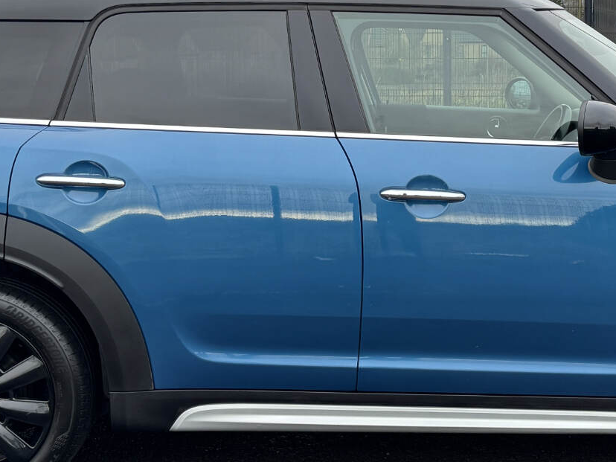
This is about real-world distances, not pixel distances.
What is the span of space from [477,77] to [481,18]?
20 cm

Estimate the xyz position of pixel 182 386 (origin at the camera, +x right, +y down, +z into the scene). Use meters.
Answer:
(-0.39, 0.48, 3.52)

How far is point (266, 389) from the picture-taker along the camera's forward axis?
3.48 meters

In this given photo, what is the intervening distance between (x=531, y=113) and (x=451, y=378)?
90 centimetres

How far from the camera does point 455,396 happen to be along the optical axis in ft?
11.1

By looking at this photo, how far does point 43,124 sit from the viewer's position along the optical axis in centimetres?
357

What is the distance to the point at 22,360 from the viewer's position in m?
3.60

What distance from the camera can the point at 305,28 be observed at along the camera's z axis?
354cm

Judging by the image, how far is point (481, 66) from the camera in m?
3.59

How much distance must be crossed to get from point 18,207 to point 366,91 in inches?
45.5

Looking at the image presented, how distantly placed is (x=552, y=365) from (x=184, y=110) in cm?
143

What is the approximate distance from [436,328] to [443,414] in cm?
28

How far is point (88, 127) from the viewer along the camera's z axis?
354cm

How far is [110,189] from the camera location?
11.3ft

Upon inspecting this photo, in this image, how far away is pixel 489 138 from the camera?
338 centimetres

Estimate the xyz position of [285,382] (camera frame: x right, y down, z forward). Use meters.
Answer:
(-0.07, 0.47, 3.46)

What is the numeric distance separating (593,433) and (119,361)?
59.7 inches

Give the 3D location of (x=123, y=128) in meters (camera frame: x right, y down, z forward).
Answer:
(-0.59, -0.34, 3.52)
